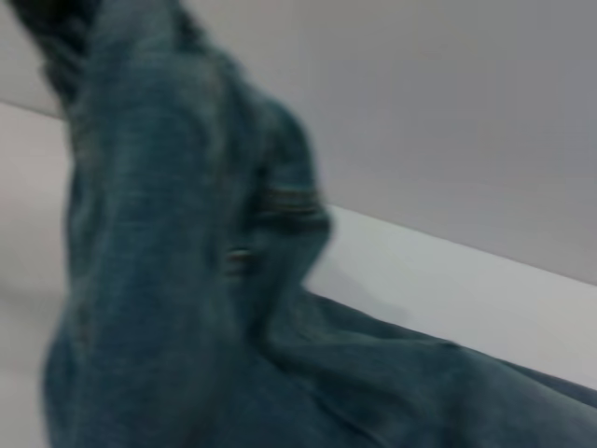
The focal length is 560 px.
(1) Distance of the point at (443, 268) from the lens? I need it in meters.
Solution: roughly 0.357 m
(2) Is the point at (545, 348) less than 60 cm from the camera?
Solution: yep
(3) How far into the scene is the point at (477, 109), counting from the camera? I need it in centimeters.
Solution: roughly 33.3 cm
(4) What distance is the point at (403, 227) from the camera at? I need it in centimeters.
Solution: roughly 40.2 cm
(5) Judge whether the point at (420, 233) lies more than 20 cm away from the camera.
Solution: yep
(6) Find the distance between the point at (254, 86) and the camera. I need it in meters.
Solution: roughly 0.434 m
